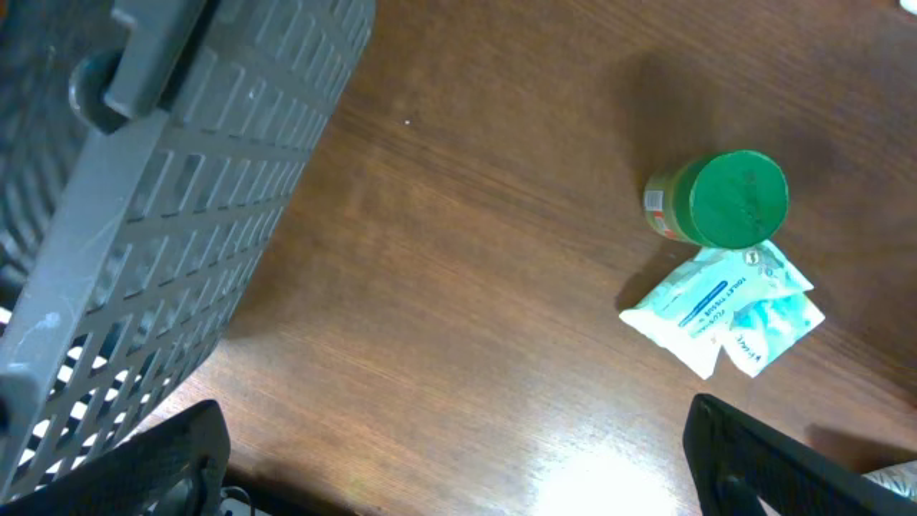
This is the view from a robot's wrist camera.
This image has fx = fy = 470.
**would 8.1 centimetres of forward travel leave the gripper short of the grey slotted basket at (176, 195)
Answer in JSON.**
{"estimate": true}

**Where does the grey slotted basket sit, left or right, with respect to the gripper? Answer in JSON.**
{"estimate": "left"}

